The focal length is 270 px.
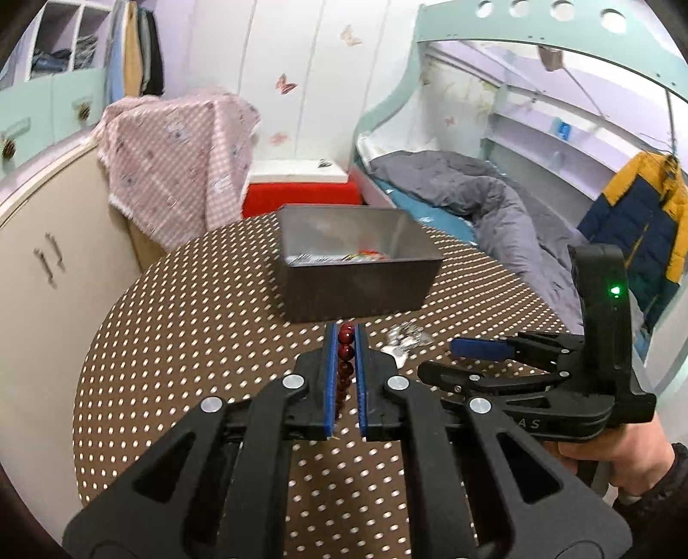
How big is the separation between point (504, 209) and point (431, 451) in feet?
3.549

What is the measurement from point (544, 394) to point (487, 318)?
18.0 cm

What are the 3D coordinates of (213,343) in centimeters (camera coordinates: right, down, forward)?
(-10.9, 6.4, 19.5)

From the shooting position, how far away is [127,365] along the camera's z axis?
152 mm

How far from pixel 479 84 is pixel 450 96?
0.319 m

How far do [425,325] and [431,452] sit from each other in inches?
8.37

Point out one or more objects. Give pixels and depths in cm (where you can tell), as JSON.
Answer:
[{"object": "grey quilt", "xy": [494, 201], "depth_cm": 99.0}, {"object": "pink cloth", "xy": [180, 150], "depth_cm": 72.4}, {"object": "round table", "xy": [193, 344], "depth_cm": 19.1}, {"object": "dark grey box", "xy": [361, 280], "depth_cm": 21.5}, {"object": "dark red bead bracelet", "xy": [345, 357]}]

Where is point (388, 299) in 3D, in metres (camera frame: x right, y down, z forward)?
(0.040, 0.030, 0.240)

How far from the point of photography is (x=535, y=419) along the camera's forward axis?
0.093 meters

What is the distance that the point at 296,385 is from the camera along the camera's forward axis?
0.076 m

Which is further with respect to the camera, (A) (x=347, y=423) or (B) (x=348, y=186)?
(B) (x=348, y=186)

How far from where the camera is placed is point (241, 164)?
1.186m

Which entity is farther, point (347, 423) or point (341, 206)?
point (341, 206)

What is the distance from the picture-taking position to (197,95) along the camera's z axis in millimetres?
905

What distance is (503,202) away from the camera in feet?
3.040

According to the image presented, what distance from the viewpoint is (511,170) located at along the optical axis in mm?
1698

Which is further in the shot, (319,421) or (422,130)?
(422,130)

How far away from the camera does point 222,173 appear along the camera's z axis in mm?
792
